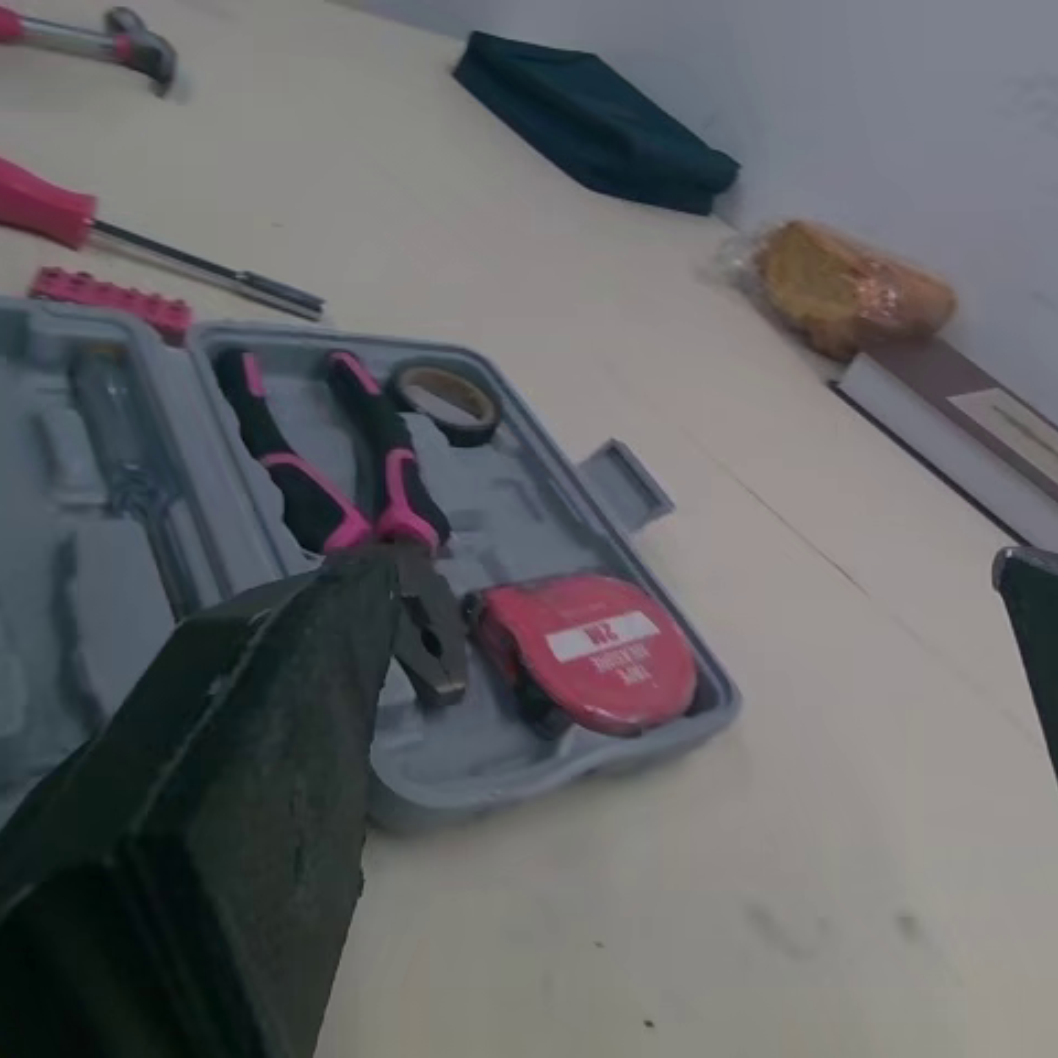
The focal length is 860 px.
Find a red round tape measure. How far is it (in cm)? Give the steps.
Position in the image: (585, 640)
Endpoints: (490, 655), (693, 655)
Apparent size = 693 − 490 = 203 px
True size ≈ 6.1 cm
Depth = focal length × true size ÷ apparent size = 860 × 6.1 ÷ 203 = 25.8 cm
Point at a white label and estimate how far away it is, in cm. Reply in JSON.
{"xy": [1010, 419], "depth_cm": 61.6}
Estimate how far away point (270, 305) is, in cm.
35.5
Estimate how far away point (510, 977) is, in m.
0.191
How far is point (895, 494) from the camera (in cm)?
51.2
